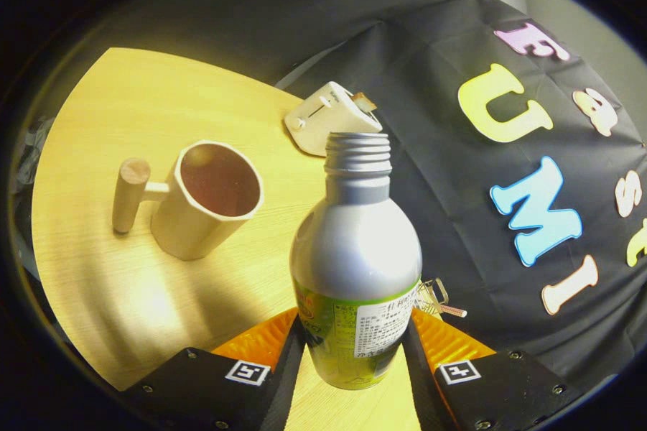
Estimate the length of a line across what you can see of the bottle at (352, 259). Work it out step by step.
Actual size ≈ 5.6 cm
Opposite edges: (291, 272), (420, 247)
Size in pixels = √((420 − 291)² + (272 − 247)²) = 131 px
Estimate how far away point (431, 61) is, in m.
0.679
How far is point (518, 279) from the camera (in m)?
0.633
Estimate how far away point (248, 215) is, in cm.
17.5
